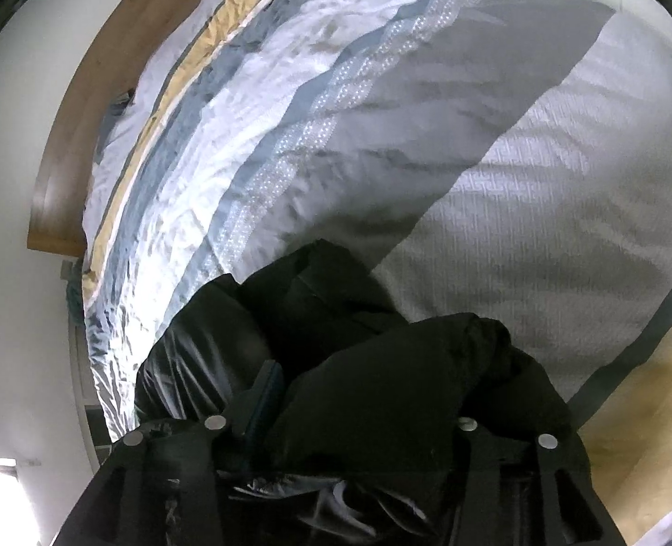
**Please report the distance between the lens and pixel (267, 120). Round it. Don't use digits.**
Thirty-seven centimetres

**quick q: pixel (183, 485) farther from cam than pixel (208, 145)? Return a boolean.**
False

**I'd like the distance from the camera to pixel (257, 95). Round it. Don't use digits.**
Forty-one centimetres

